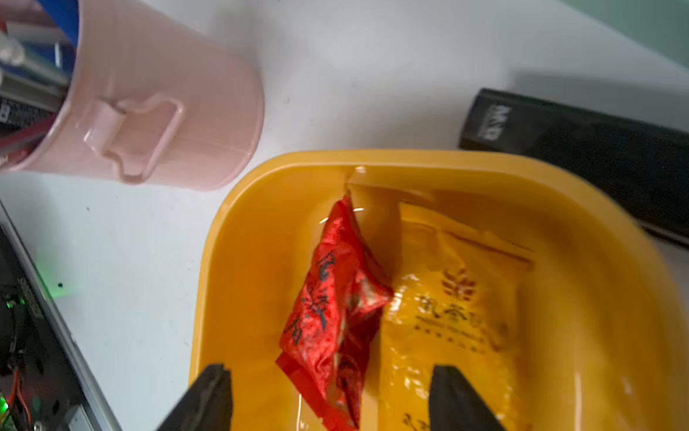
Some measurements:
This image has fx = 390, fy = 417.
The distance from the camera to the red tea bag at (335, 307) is 164 millimetres.
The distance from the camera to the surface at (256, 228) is 179 millimetres.
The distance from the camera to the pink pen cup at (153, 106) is 161 millimetres.
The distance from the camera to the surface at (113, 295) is 285 millimetres.
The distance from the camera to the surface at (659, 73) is 157 millimetres.
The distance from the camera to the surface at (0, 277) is 329 millimetres.
